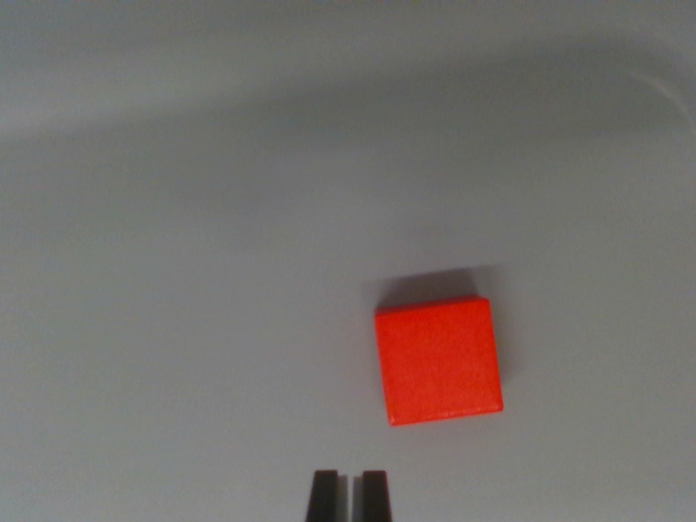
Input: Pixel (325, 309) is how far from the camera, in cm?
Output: Around 28 cm.
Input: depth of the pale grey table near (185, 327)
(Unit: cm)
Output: Around 28 cm.
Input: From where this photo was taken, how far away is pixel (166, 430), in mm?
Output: Around 278 mm.
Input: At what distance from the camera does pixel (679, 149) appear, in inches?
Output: Around 11 in.
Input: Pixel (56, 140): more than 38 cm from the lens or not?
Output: No.
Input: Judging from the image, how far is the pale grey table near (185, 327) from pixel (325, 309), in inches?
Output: Around 2 in.
